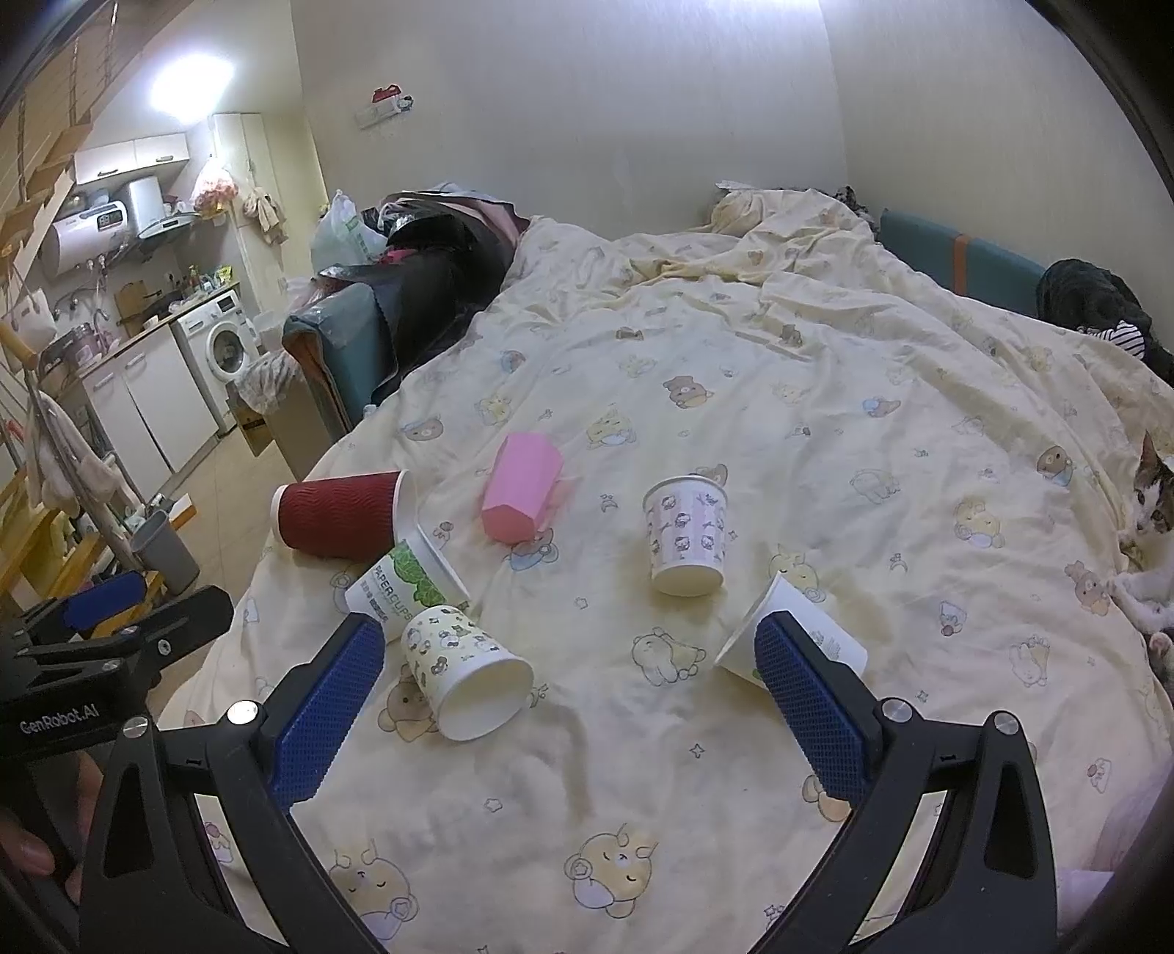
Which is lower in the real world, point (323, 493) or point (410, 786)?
It's point (410, 786).
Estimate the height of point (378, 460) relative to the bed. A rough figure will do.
It's 4 centimeters up.
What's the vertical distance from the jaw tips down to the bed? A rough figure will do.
The tips are 17 centimeters up.
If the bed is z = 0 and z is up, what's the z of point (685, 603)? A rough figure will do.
It's 0 centimeters up.
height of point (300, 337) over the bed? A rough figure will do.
It's 17 centimeters up.
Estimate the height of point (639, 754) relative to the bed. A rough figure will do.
It's 0 centimeters up.
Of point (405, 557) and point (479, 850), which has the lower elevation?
It's point (479, 850).
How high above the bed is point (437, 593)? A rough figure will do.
Its height is 4 centimeters.
